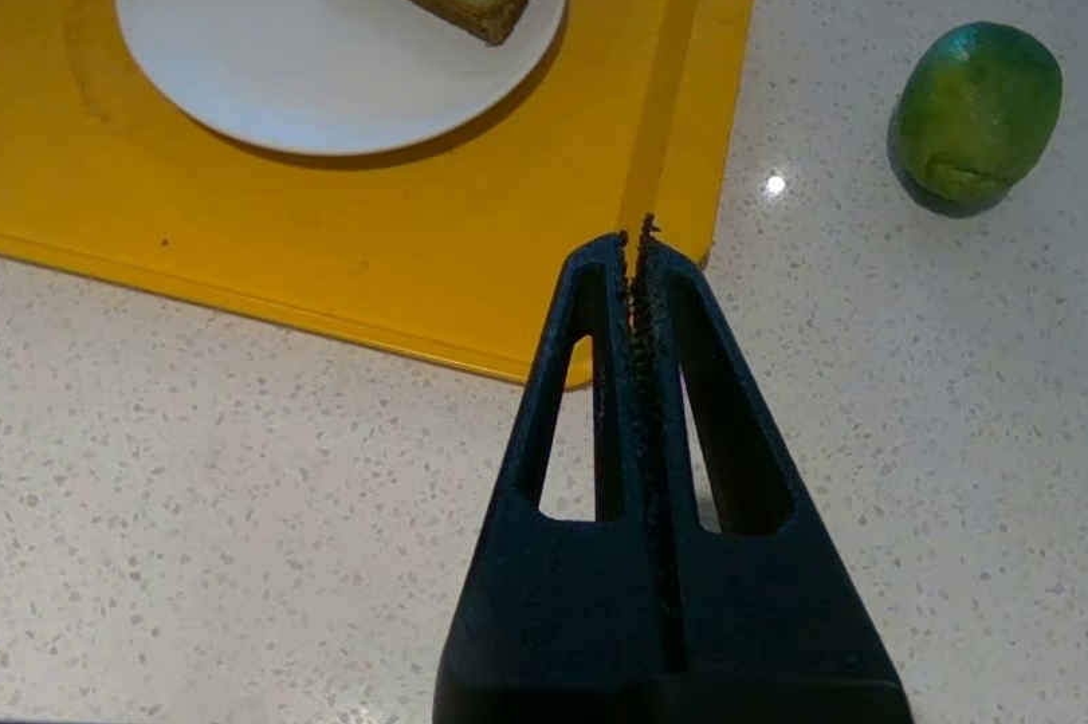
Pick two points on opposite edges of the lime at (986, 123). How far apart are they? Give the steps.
True size ≈ 6.2 cm
Edge pixels: (905, 83), (1045, 152)
Size in pixels = √((1045 − 905)² + (152 − 83)²) = 156 px
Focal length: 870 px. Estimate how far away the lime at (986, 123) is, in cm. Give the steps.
Depth = focal length × true size / size in pixels = 870 × 6.2 / 156 = 34.6 cm
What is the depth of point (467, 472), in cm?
32.4
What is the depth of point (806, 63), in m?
0.41
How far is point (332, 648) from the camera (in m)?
0.30
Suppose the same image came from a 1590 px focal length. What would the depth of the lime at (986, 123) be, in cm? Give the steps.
Depth = focal length × true size / size in pixels = 1590 × 6.2 / 156 = 63.2 cm
